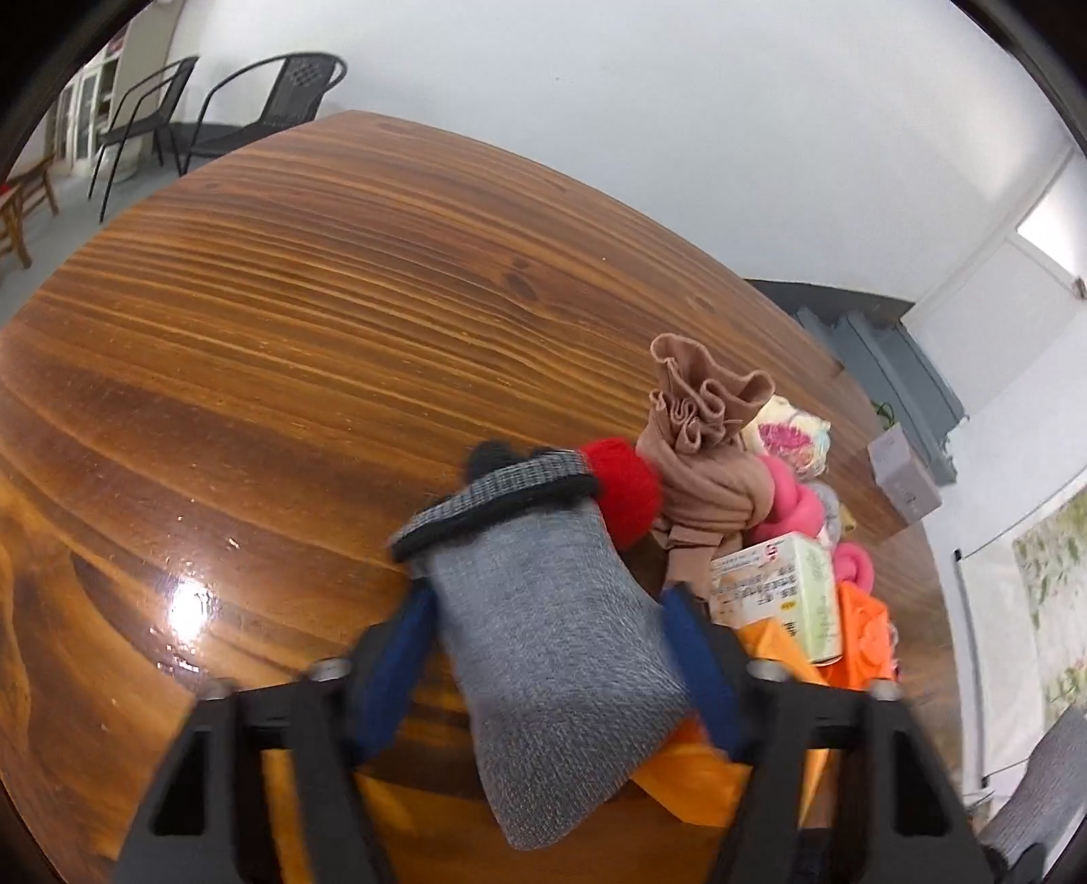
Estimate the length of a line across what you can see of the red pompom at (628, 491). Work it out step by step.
Actual span ≈ 3.7 cm
Edge pixels: (610, 438), (644, 535)
Span in pixels = √((644 - 610)² + (535 - 438)²) = 103 px
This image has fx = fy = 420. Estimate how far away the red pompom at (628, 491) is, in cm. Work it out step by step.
Depth = focal length × actual span / span in pixels = 420 × 3.7 / 103 = 15.1 cm
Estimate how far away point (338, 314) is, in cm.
16.9
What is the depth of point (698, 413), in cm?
14.8
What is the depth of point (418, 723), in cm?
10.4
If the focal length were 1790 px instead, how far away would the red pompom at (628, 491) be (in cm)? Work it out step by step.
Depth = focal length × actual span / span in pixels = 1790 × 3.7 / 103 = 64.3 cm
